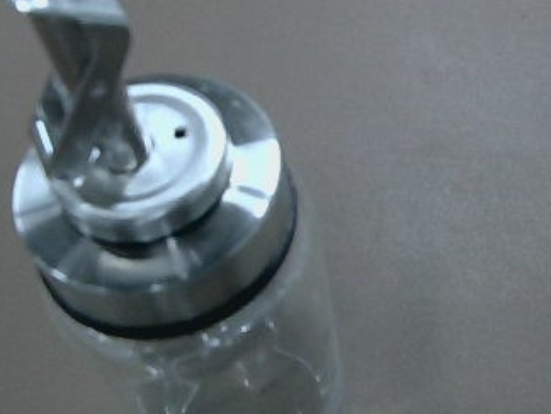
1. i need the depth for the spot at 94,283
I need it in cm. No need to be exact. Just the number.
14
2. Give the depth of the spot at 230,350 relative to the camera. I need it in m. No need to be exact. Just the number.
0.16
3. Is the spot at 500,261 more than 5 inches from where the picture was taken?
yes
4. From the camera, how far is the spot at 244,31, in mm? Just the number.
396
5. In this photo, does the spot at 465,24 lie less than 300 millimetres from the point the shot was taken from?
no
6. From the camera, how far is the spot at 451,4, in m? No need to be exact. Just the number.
0.39
